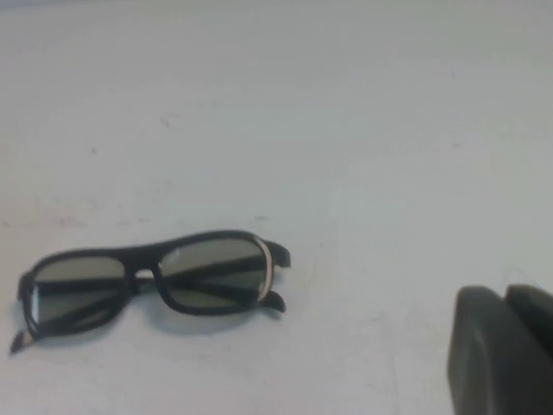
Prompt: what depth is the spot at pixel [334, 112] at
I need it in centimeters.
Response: The spot at pixel [334, 112] sits 53.1 centimeters from the camera.

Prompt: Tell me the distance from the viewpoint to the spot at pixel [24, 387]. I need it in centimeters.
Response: The spot at pixel [24, 387] appears at a camera distance of 33.5 centimeters.

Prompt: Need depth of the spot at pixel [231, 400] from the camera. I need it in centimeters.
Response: From the viewpoint of this photo, the spot at pixel [231, 400] is 31.1 centimeters away.

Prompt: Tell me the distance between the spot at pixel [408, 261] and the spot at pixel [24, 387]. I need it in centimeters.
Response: Measured point to point, the spot at pixel [408, 261] and the spot at pixel [24, 387] are 22.6 centimeters apart.

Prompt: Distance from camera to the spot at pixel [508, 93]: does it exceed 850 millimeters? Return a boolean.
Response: false

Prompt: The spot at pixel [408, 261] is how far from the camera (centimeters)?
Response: The spot at pixel [408, 261] has a depth from the camera of 37.4 centimeters.

